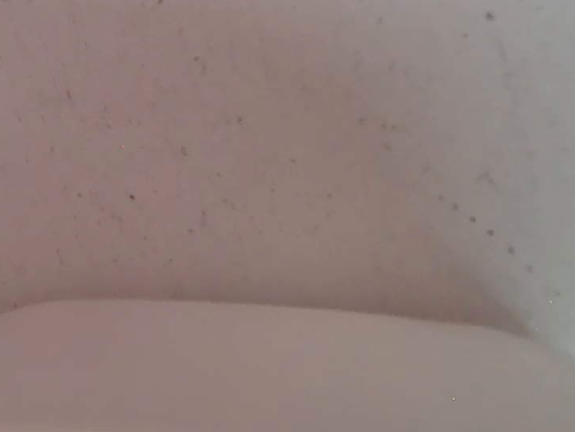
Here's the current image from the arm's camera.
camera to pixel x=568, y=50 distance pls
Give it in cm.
11.7 centimeters
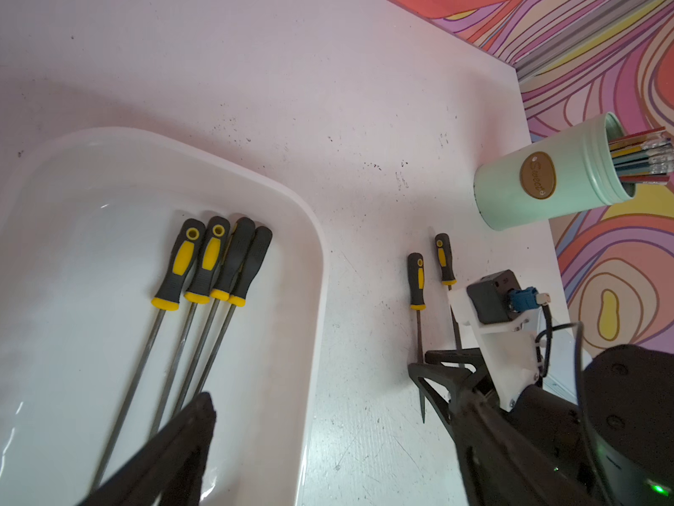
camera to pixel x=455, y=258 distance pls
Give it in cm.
39.4 centimeters
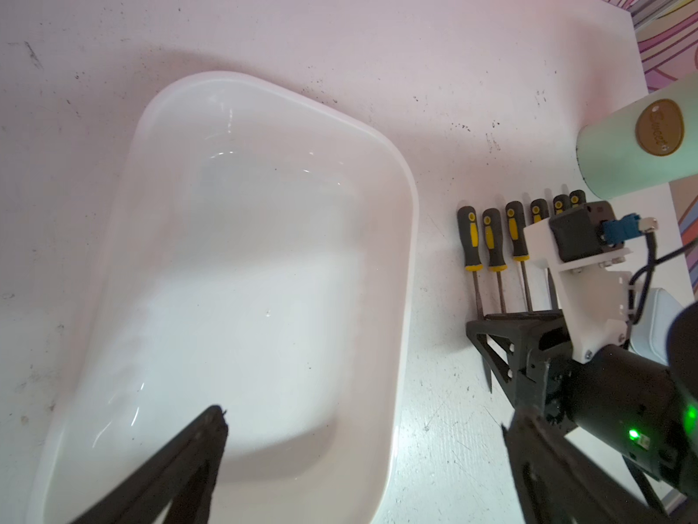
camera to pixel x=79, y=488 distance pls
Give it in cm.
14.6 centimeters
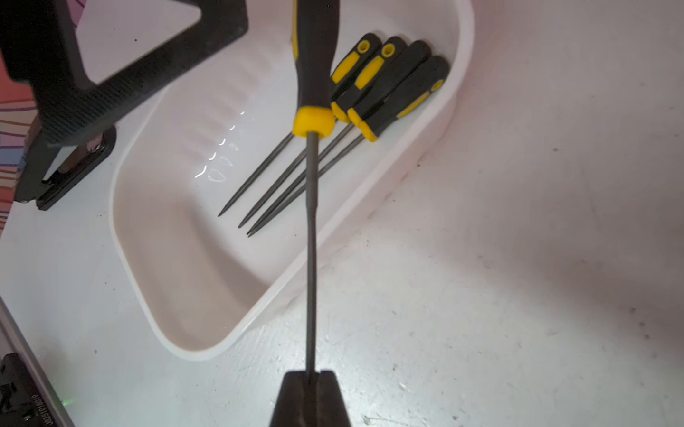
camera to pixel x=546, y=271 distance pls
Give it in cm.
17.9 centimeters
